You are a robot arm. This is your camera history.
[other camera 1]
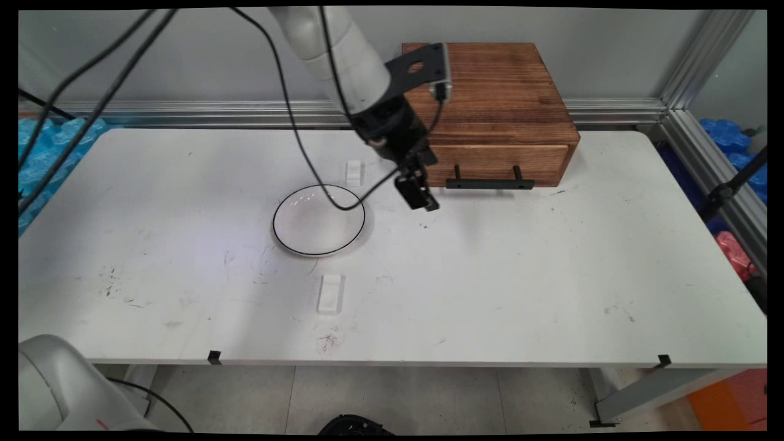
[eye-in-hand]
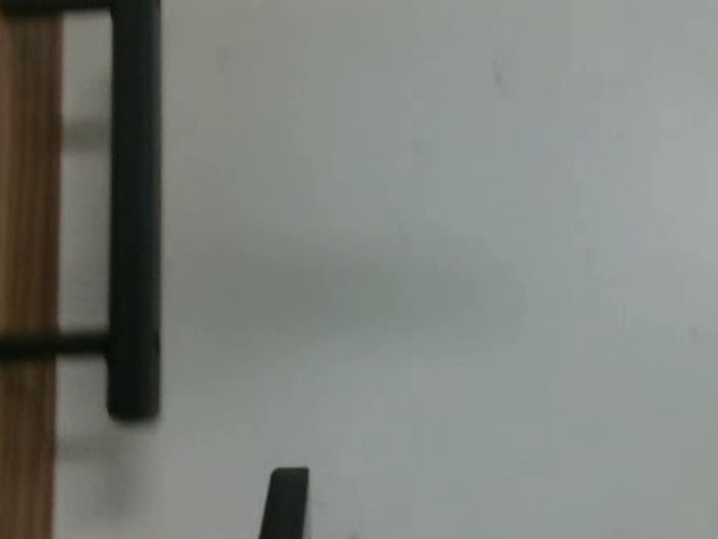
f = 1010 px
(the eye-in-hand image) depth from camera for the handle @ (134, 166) 13.4 inches
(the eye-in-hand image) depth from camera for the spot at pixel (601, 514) 14.5 inches
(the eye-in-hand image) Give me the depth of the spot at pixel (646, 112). 16.1 inches
